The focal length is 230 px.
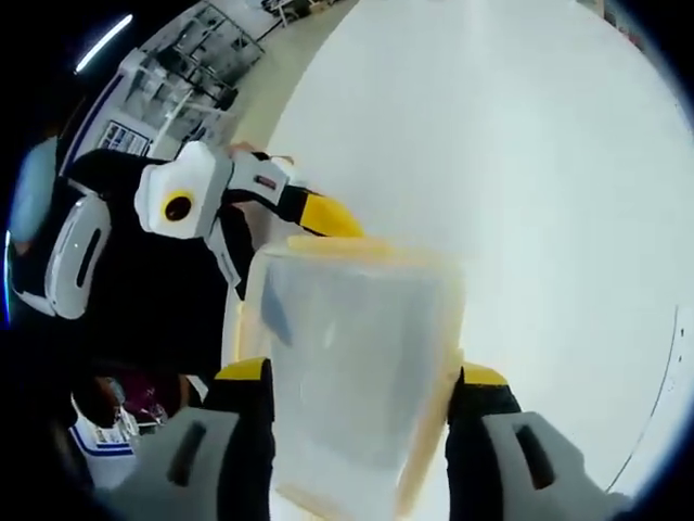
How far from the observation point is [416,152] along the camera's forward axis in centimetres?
20.3

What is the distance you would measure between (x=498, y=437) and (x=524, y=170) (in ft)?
0.69

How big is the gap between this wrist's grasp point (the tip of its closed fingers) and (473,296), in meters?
0.09

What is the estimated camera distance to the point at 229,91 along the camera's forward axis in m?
1.93

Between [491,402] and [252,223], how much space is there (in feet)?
1.01

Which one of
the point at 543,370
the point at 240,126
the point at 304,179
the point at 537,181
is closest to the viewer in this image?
the point at 543,370

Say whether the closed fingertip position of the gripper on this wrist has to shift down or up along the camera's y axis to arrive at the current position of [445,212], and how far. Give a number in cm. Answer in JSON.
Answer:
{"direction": "up", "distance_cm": 10.1}

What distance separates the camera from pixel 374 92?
0.24 meters

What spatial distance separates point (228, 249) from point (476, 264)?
0.21 m

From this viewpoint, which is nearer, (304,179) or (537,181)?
(537,181)

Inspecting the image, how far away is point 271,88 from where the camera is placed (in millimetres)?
1684

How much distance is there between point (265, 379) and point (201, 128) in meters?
3.21

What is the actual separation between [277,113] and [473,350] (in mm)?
2025

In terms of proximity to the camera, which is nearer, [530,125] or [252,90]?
[530,125]

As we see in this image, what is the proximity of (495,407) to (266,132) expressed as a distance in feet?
6.40

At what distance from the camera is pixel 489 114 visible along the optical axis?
17.7 cm

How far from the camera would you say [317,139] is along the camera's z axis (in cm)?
26.2

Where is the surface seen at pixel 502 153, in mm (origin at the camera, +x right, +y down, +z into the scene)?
(136, -106, 168)

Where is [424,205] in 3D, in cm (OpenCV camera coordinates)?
(5.7, -5.2, 19.1)

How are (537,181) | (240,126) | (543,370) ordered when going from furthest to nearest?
(240,126), (537,181), (543,370)

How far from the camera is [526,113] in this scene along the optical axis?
15.9 centimetres

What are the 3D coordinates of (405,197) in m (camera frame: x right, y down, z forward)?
(0.041, -0.062, 0.200)

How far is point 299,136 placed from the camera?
0.28 m

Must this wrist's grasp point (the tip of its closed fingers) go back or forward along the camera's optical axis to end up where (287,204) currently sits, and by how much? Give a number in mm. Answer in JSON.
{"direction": "forward", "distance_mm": 25}

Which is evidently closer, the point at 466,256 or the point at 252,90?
the point at 466,256

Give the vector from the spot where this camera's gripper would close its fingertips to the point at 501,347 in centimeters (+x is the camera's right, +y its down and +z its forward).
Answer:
(9.9, 0.9, 1.7)

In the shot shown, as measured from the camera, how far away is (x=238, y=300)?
26.6cm
